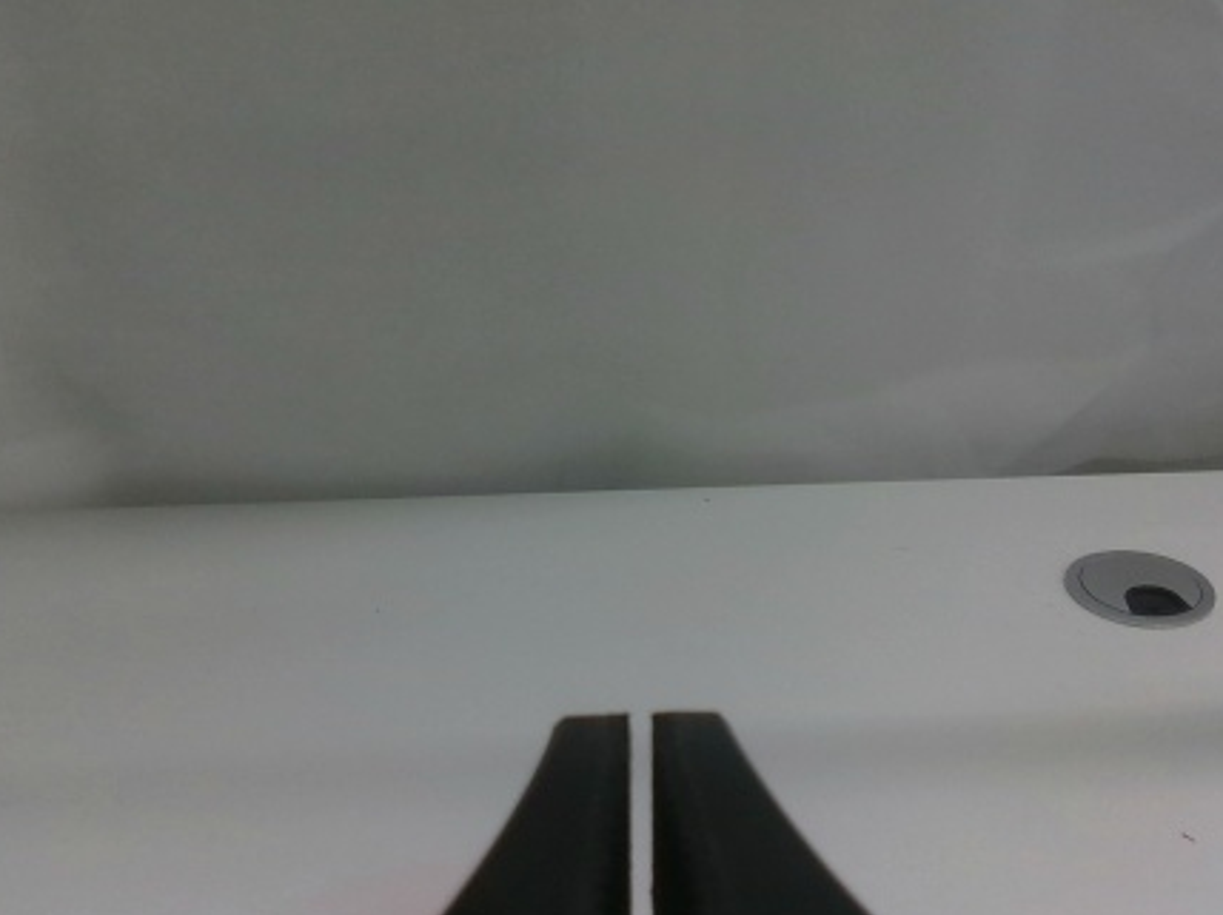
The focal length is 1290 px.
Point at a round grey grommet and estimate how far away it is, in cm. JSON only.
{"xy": [1133, 588], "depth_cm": 50.5}
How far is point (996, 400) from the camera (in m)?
0.615
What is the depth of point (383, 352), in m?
0.589
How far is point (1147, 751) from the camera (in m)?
0.419
